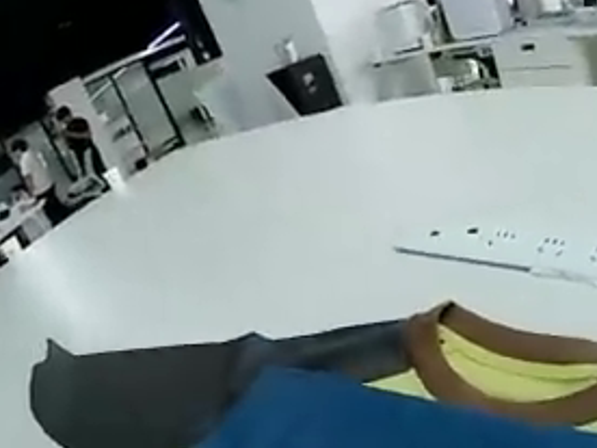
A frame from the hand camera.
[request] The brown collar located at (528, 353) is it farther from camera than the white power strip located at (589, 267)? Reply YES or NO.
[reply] NO
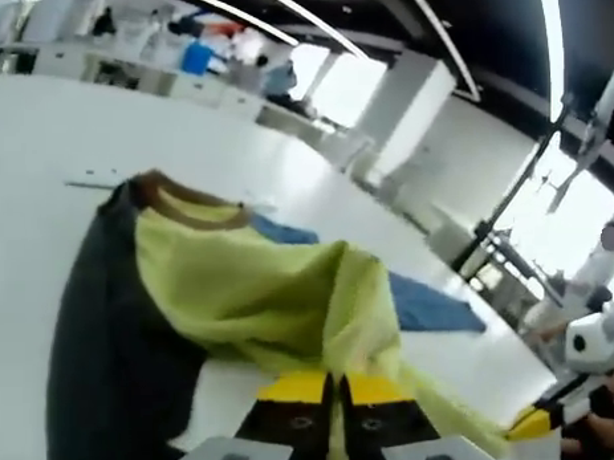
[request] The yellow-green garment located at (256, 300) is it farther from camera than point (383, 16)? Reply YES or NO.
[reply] NO
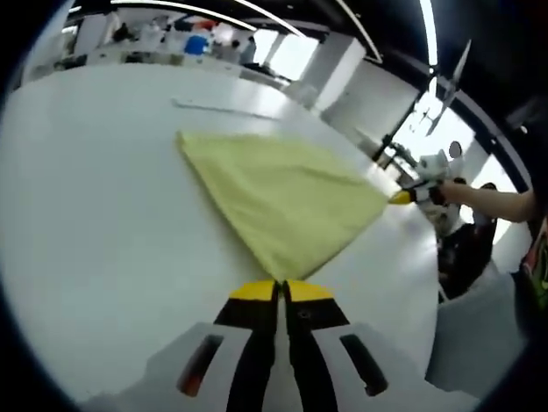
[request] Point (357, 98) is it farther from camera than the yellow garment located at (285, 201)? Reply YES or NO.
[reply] YES
